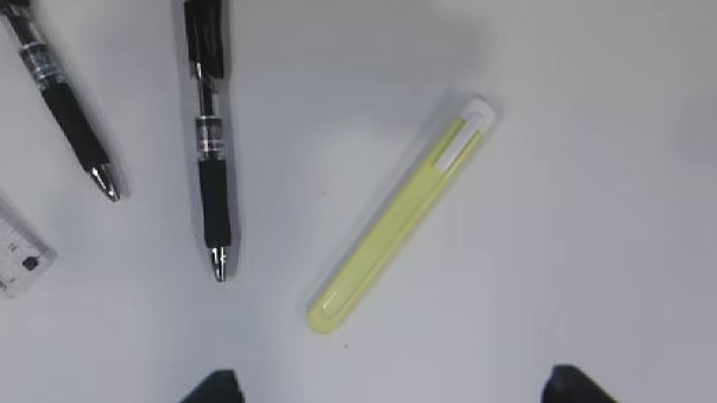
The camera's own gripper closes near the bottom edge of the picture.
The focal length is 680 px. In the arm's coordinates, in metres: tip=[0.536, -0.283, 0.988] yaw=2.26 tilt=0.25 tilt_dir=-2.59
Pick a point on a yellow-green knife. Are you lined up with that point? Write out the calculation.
Yellow-green knife: at (402, 214)
Spot straight below the gripper: (366, 225)
Offset right in the picture ≈ 0.016 m
Offset up in the picture ≈ 0.006 m
Picture right, in the arm's axes = (cos(yaw), sin(yaw)) = (cos(2.26), sin(2.26)) = (-0.636, 0.772)
Picture up, in the arm's axes = (-sin(yaw), cos(yaw)) = (-0.772, -0.636)
Move = offset right × picture right + offset up × picture up = 0.016 × (-0.636, 0.772) + 0.006 × (-0.772, -0.636) = (-0.015, 0.009) m
Goal = tip + move = (0.536, -0.283) + (-0.015, 0.009) = (0.521, -0.274) m
Length of the move = √((-0.015)² + 0.009²) = 0.017 m
Lined up (within 0.02 m)? 0.017 < 0.02, so yes
